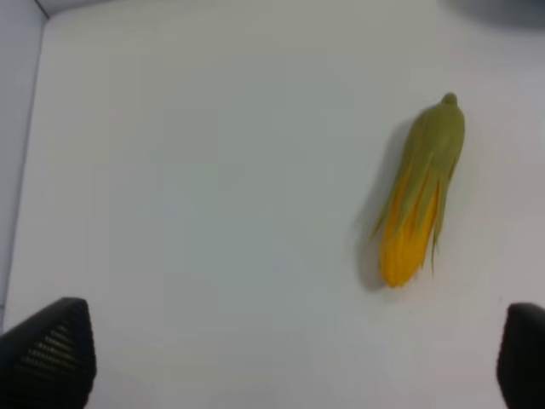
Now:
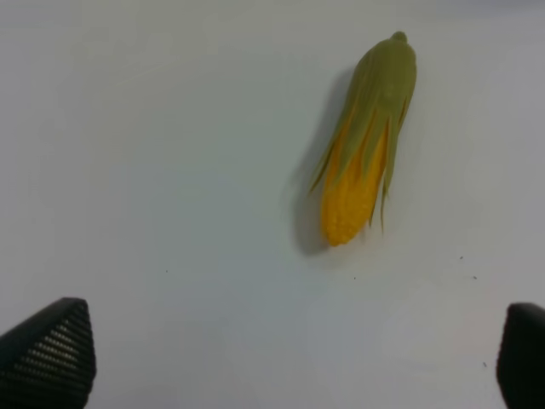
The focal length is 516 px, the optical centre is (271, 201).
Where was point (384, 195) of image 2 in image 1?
[435, 242]
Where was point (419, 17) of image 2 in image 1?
[469, 71]
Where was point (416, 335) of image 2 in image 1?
[461, 364]
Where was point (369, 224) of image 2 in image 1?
[421, 267]
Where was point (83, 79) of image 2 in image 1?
[174, 131]
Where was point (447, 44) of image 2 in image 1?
[494, 97]
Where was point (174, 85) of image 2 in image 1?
[251, 136]
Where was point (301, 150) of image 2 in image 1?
[361, 197]
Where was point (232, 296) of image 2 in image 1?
[306, 326]
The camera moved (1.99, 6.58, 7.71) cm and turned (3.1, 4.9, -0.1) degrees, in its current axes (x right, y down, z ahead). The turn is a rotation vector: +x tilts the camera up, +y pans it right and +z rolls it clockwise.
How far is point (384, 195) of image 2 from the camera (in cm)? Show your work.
In image 1: (435, 242)
Lens distortion: small
Corrected for the turn = (435, 242) rotated by (-3.1, -4.9, 0.1) degrees = (388, 269)
Parallax in y = 269 − 195 = 74 px
Pixels from centre = 269 − 201 = 68 px
Depth = (focal length × move down − pixels from centre × move ahead) / parallax = (516 × 6.58 − 68 × 7.71) / 74 = (3395.28 − 524.28) / 74 = 2871 / 74 = 38.8 cm
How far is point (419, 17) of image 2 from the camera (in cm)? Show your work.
In image 1: (469, 71)
Lens distortion: small
Corrected for the turn = (469, 71) rotated by (-3.1, -4.9, 0.1) degrees = (418, 104)
Parallax in y = 104 − 17 = 87 px
Pixels from centre = 104 − 201 = -97 px
Depth = (focal length × move down − pixels from centre × move ahead) / parallax = (516 × 6.58 − (-97) × 7.71) / 87 = (3395.28 − (-747.87)) / 87 = 4143.15 / 87 = 47.6 cm
